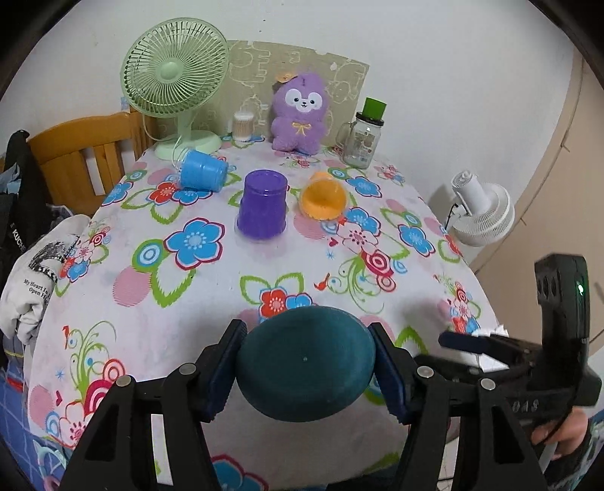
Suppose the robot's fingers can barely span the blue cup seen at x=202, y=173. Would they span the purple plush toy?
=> no
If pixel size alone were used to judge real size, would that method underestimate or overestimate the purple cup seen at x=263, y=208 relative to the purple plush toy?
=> overestimate
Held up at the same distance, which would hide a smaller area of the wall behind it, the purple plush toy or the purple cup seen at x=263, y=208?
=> the purple cup
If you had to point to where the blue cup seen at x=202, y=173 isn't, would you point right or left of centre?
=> right
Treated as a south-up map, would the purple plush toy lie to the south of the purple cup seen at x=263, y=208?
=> yes
